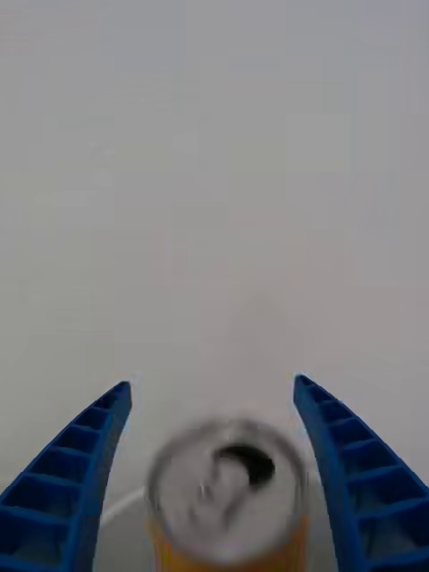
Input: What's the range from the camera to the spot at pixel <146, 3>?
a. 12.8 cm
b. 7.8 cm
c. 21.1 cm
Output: c
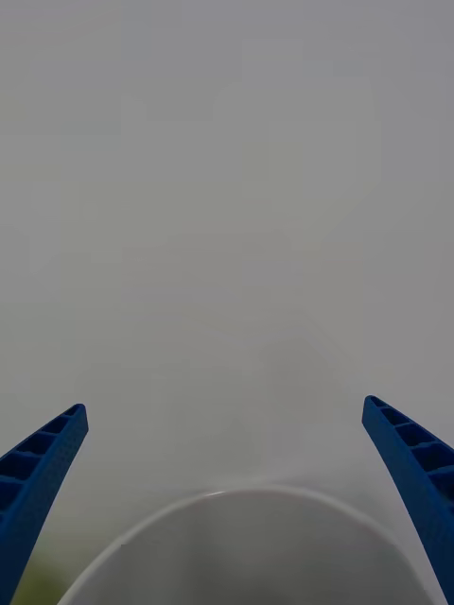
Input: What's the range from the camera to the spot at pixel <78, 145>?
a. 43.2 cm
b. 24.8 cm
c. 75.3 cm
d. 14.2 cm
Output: b
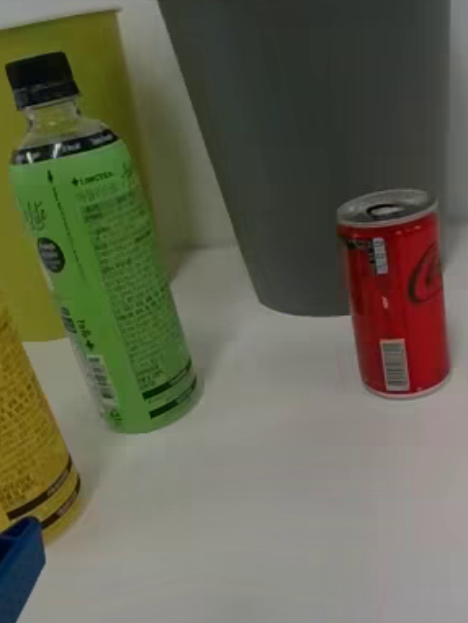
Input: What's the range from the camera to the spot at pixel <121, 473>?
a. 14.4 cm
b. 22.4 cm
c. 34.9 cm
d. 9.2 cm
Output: c
